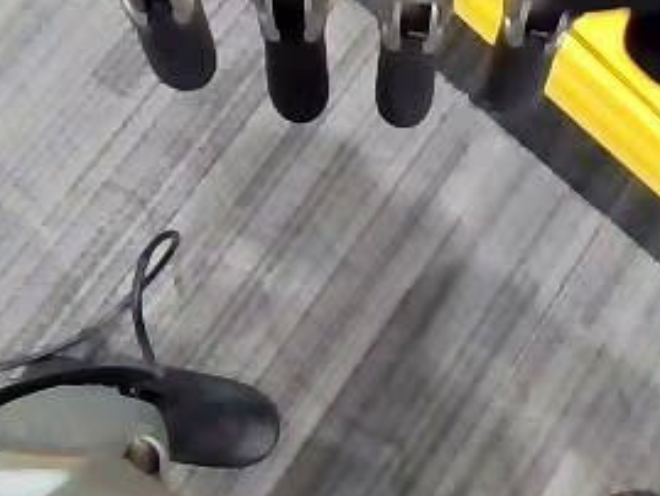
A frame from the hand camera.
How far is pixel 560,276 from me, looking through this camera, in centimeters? 64.2 cm
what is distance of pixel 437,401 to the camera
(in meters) 0.617 m
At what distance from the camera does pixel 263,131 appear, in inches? 24.0 in
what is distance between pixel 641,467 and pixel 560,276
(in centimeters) 18.4 cm
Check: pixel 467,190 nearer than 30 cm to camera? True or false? false
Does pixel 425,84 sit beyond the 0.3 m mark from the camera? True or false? false
